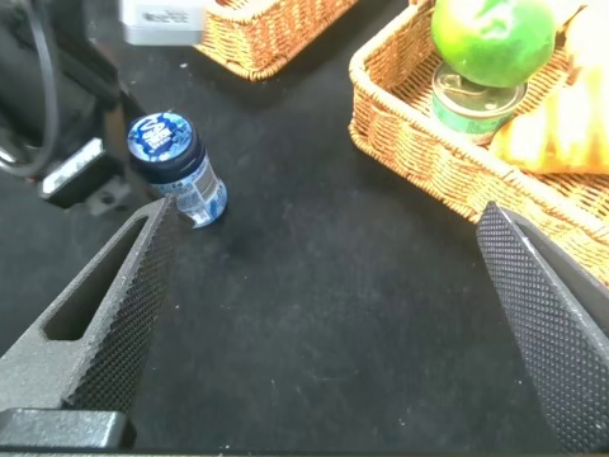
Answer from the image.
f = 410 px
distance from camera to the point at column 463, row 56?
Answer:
around 269 millimetres
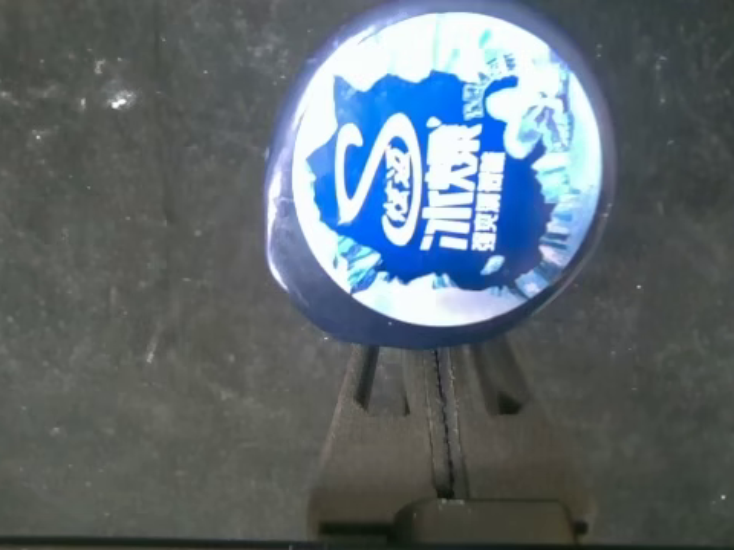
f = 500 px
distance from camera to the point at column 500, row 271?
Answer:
around 64 millimetres
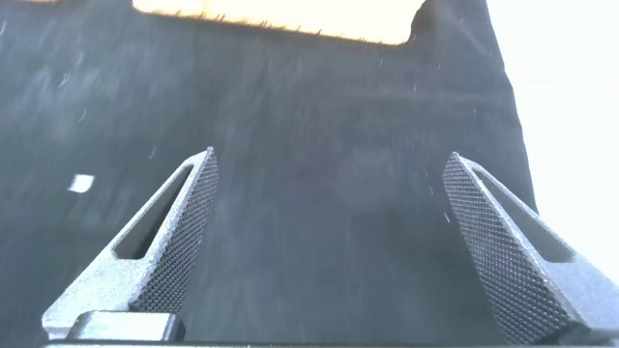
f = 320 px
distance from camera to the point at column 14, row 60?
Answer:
around 383 millimetres
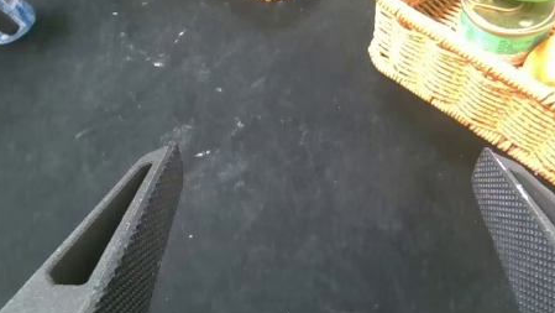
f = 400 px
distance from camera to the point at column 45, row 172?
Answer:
around 322 millimetres
